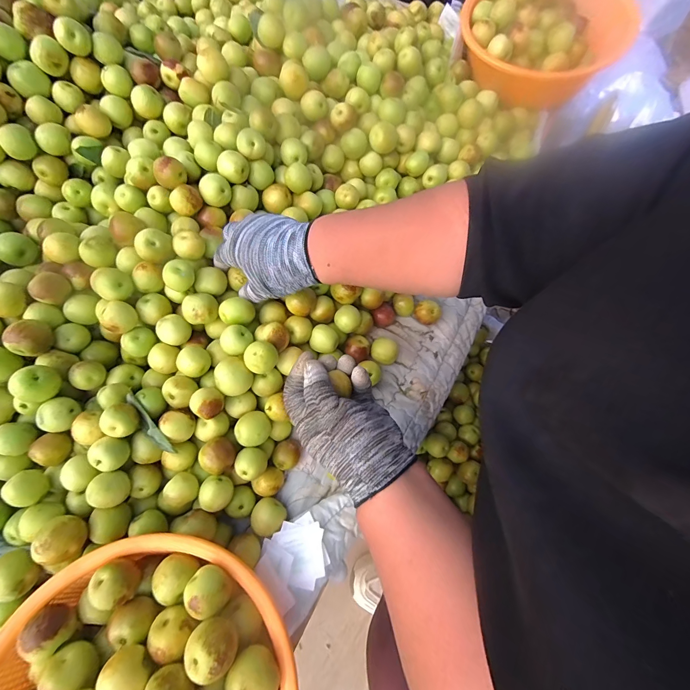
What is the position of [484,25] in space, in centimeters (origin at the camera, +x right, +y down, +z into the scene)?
(22.8, -52.2, 55.4)

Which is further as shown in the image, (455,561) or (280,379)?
(280,379)

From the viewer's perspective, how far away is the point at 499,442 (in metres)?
0.240

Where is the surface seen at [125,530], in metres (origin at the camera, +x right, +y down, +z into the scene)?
(-0.230, 0.194, 0.356)

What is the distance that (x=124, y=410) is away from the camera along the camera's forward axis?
1.151 ft

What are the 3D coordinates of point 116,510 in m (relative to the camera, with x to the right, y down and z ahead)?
(-0.240, 0.173, 0.355)

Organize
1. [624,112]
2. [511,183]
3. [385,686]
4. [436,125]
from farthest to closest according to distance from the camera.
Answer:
[624,112]
[436,125]
[385,686]
[511,183]

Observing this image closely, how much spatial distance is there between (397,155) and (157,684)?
653 mm

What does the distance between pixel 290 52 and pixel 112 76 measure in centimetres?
24.5

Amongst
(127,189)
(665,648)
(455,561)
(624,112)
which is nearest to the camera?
(665,648)

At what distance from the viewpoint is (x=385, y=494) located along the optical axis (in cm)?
27.5

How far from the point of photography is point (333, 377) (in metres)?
0.336

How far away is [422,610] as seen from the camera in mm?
235

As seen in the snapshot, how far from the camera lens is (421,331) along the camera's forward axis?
1.612ft

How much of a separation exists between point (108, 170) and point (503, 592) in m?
0.599

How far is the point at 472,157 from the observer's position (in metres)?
0.532

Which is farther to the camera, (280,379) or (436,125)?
(436,125)

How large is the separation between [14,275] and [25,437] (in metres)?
0.189

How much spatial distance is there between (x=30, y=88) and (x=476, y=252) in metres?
0.575

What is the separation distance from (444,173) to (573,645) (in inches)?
21.10

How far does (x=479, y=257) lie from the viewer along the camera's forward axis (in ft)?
0.927

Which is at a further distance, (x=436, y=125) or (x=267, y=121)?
(x=436, y=125)

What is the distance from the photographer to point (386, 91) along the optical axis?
510 millimetres
